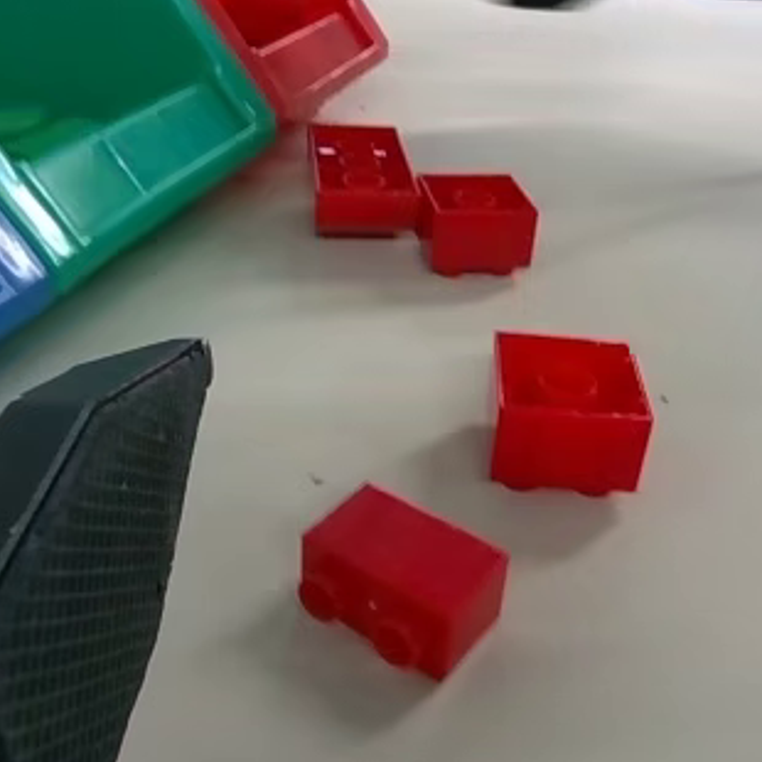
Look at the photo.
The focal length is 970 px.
- After turning this image 90 degrees to the left, is the green bin at 109,165 in the top or bottom half?
- Bottom
- Suppose a radar at the camera lens pinged once. Would the echo off the red block at 399,573 arrive after the echo off the square block at 480,217?
- No
